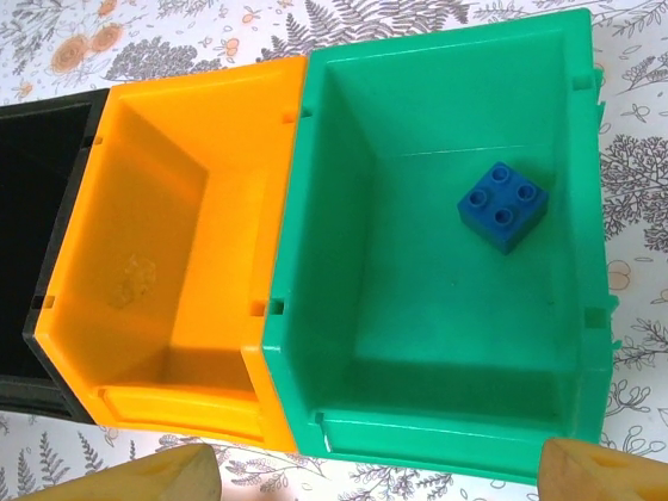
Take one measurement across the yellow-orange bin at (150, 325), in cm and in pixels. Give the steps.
Real size ≈ 18.0 cm
Opposite edges: (164, 430), (173, 78)
Apparent size = √((173 − 164)² + (430 − 78)²) = 352 px
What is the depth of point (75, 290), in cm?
22.4
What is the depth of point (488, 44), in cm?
18.8
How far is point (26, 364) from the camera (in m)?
0.315
